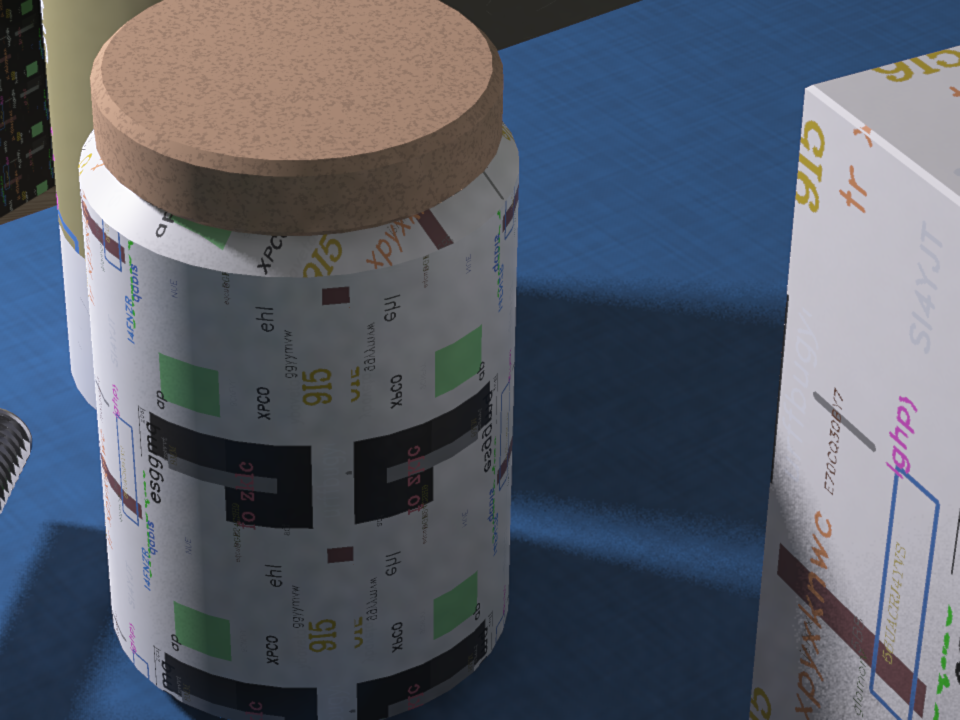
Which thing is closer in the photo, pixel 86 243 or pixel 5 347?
pixel 86 243

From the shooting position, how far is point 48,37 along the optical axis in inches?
23.43

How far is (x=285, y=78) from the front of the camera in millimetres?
501

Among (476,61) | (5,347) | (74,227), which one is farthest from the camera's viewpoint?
(5,347)

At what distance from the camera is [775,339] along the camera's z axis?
2.183 ft

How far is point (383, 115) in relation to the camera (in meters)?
0.491

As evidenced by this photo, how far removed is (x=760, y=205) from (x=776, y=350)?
65 millimetres

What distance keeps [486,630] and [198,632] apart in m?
0.058

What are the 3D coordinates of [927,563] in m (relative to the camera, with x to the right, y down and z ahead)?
(0.069, 0.032, 0.442)

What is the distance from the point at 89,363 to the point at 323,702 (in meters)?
0.127

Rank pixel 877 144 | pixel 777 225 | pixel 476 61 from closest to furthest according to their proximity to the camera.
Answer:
pixel 877 144 < pixel 476 61 < pixel 777 225

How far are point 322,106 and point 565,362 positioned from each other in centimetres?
17.6

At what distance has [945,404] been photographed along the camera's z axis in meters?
0.425

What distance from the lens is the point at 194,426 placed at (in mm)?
507

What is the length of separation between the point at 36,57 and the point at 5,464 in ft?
5.797

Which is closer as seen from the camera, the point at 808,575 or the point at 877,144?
the point at 877,144

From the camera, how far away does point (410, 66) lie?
0.505 m

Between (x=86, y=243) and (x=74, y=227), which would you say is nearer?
(x=86, y=243)

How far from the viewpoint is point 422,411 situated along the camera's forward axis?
0.509 m

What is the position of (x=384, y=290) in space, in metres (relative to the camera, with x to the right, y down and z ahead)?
(-0.016, -0.012, 0.490)

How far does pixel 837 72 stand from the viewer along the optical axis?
0.773 m

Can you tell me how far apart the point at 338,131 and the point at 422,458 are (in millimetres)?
65

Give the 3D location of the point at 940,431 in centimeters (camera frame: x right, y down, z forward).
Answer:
(6.9, 1.1, 42.9)
